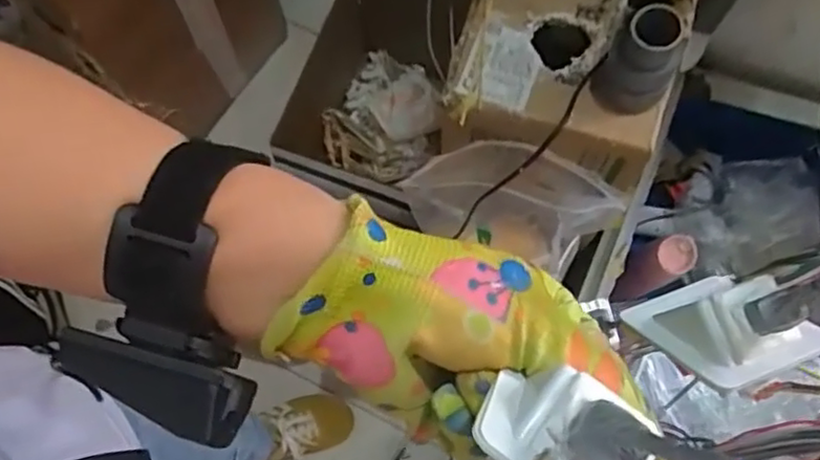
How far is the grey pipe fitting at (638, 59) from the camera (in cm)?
60.0
